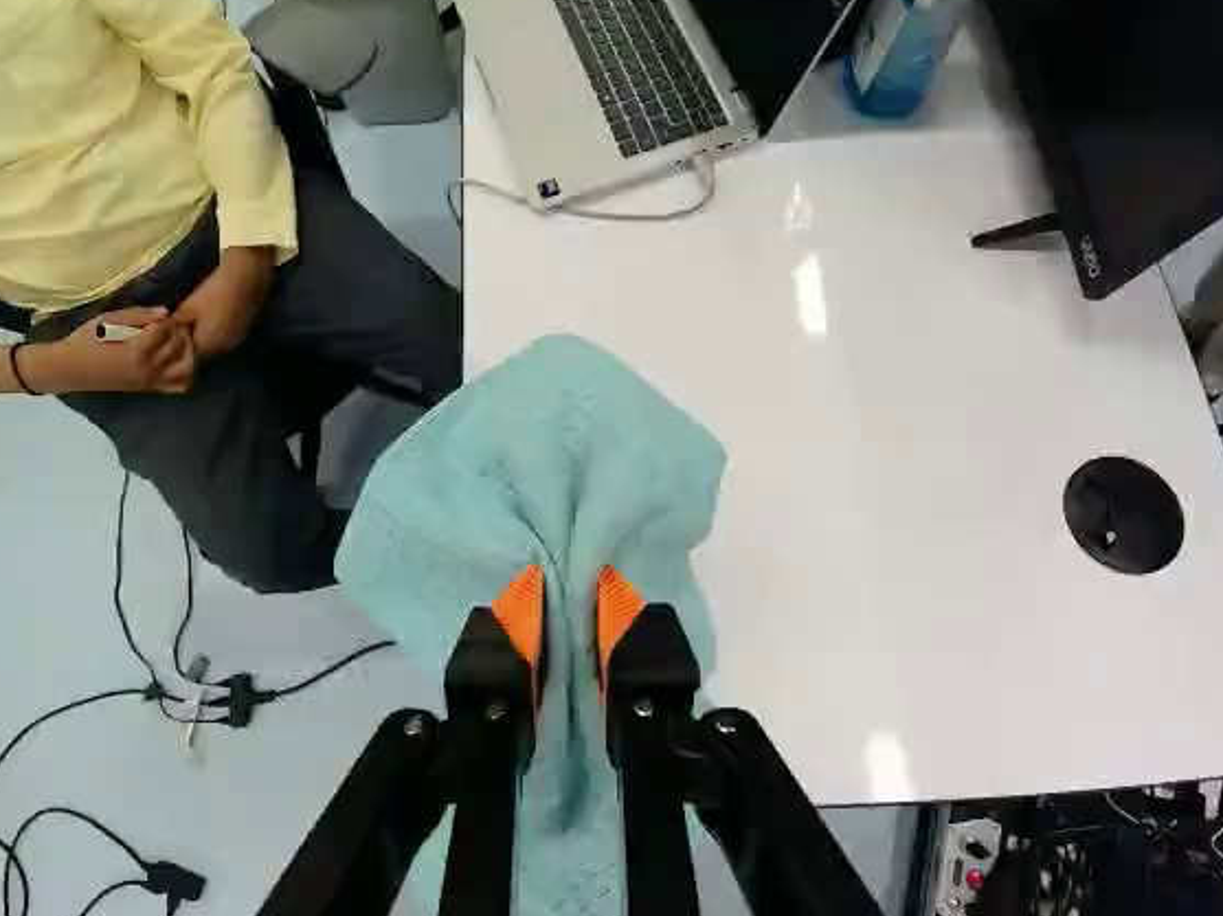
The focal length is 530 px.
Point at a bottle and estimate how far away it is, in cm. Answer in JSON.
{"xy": [923, 3], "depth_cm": 39.6}
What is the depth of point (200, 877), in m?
1.096
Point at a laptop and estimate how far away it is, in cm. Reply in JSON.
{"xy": [629, 64], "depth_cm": 50.6}
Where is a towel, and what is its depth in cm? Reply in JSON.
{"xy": [556, 464], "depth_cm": 19.5}
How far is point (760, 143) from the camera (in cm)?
48.9
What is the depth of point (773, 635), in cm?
37.9
